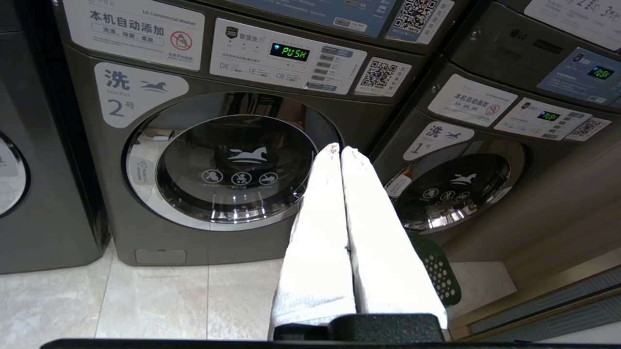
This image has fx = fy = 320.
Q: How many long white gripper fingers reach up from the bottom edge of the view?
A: There are two white fingers.
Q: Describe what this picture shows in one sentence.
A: A gripper with two long white-covered fingers is in front of dark grey front-loading washing machines with Chinese labels, standing on a pale tiled floor.
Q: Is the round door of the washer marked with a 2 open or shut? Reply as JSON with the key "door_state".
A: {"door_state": "shut"}
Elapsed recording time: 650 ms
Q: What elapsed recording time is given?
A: 650 ms
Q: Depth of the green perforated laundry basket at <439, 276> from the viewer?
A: 48.9in
